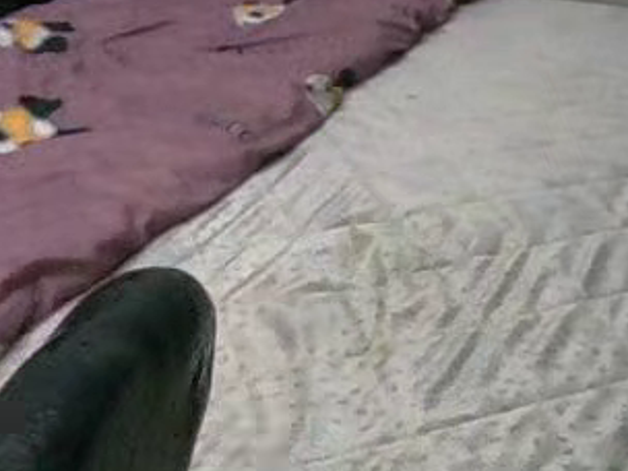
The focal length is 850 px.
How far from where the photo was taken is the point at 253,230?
82.4 cm

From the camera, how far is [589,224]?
78.8cm

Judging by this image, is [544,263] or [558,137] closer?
[544,263]

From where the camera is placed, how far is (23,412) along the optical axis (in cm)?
7.1

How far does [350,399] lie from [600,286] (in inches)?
9.81

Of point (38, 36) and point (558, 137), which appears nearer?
point (558, 137)

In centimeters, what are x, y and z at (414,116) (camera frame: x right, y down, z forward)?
(12.2, -14.4, 102.7)

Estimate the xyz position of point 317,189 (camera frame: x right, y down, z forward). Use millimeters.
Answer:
(4, -48, 886)

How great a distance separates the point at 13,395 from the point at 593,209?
2.612 ft

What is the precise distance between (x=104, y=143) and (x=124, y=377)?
91.7cm

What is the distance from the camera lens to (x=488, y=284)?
71.5 centimetres

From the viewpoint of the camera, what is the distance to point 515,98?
1062 millimetres

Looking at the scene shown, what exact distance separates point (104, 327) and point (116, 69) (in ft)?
3.693

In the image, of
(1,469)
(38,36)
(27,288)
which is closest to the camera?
(1,469)

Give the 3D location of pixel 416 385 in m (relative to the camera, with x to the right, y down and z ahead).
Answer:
(0.075, 0.110, 0.613)

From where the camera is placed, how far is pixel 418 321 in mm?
680

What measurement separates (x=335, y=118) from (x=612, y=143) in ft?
1.081

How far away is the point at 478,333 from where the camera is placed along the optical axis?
2.166ft

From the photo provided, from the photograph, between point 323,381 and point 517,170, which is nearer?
point 323,381

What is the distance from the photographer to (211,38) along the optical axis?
1234mm

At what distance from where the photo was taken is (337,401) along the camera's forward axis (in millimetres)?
606

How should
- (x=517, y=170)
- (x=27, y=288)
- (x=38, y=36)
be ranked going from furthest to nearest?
(x=38, y=36) → (x=517, y=170) → (x=27, y=288)

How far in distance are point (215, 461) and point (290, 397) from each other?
0.075 meters
